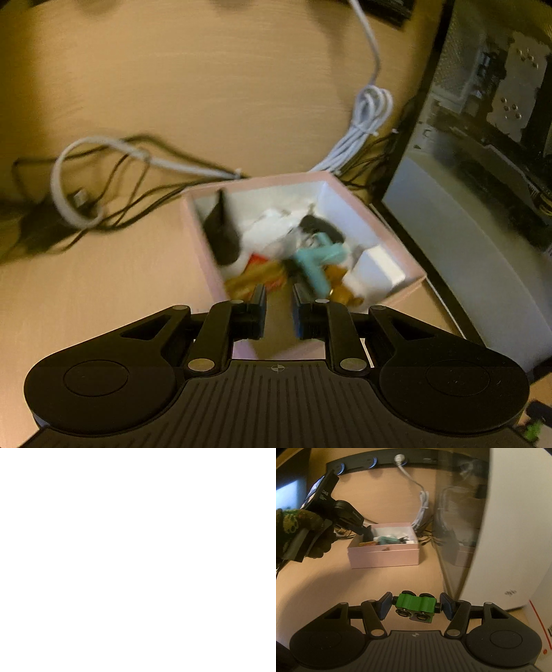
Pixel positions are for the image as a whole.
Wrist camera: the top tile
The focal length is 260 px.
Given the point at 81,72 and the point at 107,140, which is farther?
the point at 107,140

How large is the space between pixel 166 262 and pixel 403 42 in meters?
0.460

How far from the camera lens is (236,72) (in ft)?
0.905

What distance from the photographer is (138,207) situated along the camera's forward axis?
1.071 feet

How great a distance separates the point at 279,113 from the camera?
33.4cm

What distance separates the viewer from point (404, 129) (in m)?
0.312

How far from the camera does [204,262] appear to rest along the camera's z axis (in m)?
0.225

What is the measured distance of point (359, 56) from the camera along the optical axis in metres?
0.300

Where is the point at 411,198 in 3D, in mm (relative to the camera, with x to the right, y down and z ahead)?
(187, -38, 329)

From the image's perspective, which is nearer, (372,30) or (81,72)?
(81,72)

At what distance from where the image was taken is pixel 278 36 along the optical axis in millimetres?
256

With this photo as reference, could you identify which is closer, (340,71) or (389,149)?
(340,71)

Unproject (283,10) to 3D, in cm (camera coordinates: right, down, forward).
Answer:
(0.6, -26.0, 23.3)

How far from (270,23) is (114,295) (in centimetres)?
35.9

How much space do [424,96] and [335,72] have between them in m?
0.127

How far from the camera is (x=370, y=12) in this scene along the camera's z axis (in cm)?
25.1

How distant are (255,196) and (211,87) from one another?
15.1 centimetres
